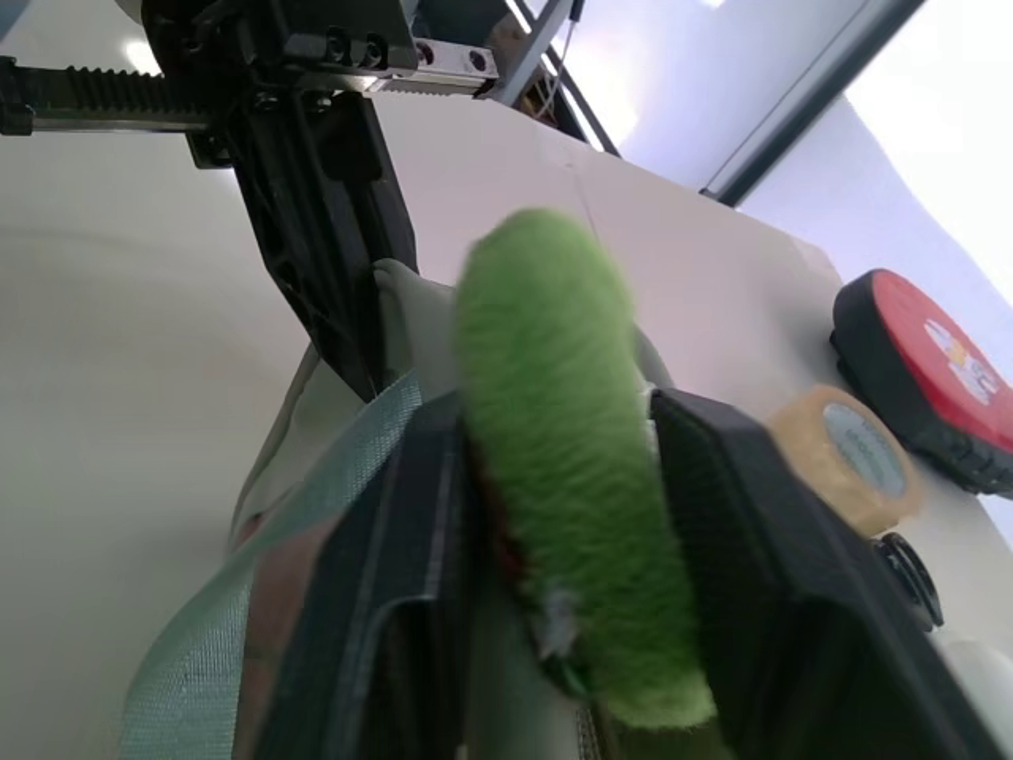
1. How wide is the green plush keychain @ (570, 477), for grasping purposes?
about 20 millimeters
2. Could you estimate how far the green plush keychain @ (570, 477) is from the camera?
about 75 millimeters
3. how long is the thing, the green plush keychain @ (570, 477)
about 67 millimeters
